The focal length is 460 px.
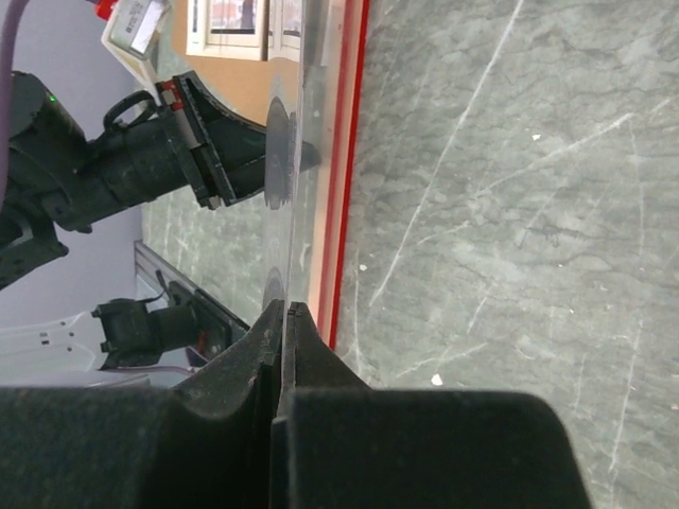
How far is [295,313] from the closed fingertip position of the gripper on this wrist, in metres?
0.021

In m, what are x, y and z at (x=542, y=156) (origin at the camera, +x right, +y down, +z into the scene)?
(0.113, -0.055, 0.265)

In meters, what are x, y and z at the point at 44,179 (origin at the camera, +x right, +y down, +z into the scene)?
(-0.199, -0.050, 0.293)

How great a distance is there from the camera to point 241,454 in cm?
5.0

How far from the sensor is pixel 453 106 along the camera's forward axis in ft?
0.992

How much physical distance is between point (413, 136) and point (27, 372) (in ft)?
1.604

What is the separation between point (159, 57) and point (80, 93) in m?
0.181

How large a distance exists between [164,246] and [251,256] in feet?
0.970

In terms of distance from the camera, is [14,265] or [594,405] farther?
[14,265]

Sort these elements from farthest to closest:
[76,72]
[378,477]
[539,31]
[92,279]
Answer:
[92,279] > [76,72] > [539,31] > [378,477]

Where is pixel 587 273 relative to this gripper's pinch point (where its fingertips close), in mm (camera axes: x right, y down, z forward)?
(149, -8, 107)

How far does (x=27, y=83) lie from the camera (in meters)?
0.261

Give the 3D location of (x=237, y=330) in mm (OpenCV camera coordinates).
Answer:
(-132, 97, 581)

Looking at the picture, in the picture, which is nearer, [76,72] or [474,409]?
[474,409]

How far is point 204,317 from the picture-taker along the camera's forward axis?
640mm

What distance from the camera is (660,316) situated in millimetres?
233

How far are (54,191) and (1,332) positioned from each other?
0.288m

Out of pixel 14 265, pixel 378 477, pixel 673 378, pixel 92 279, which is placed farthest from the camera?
pixel 92 279

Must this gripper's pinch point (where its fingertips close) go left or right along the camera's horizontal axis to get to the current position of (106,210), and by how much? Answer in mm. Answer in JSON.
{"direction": "left", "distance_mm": 160}

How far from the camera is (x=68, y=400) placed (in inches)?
1.26

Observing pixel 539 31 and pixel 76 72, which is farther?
pixel 76 72

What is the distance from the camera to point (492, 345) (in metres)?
0.306

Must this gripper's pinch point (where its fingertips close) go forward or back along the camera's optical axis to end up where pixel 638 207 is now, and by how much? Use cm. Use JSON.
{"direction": "forward", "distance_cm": 8.5}

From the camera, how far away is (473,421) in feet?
0.108

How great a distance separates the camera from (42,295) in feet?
2.587

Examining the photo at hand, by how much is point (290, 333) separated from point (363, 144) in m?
0.282

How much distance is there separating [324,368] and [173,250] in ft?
2.275
